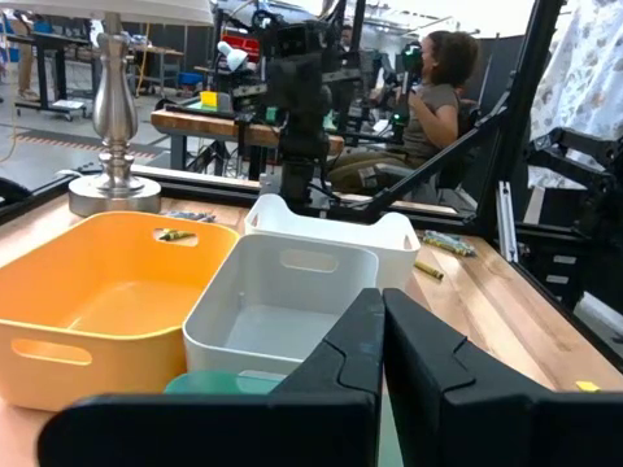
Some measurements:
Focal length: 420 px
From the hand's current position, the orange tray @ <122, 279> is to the left.
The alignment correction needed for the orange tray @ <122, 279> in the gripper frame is 0.245 metres left and 0.137 metres down.
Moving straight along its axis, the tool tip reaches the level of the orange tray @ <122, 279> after 0.300 metres.
